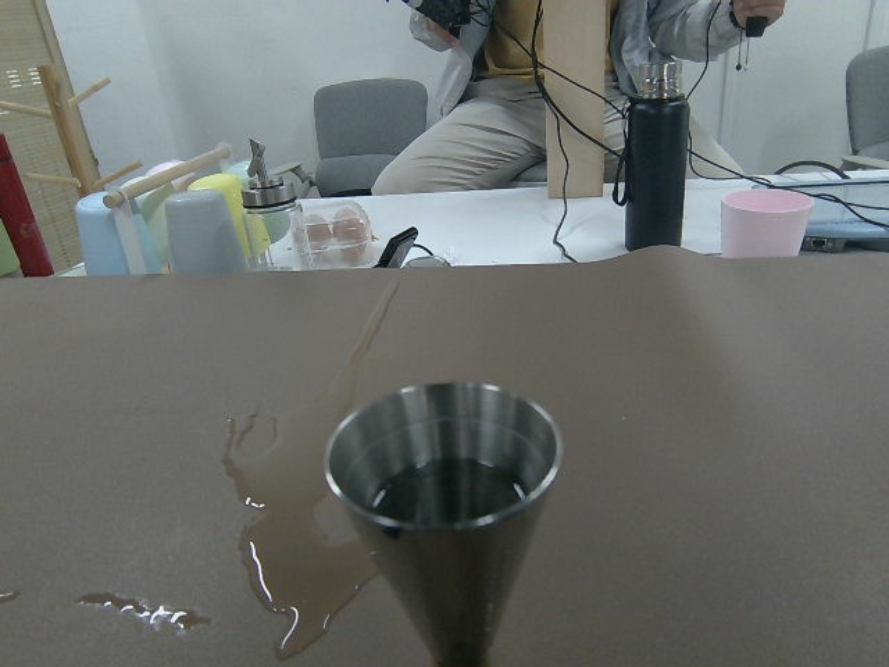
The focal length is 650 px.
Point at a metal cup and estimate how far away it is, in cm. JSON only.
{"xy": [442, 471], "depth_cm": 14.8}
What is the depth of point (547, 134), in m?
1.07
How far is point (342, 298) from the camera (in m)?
0.51
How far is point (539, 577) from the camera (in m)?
0.24
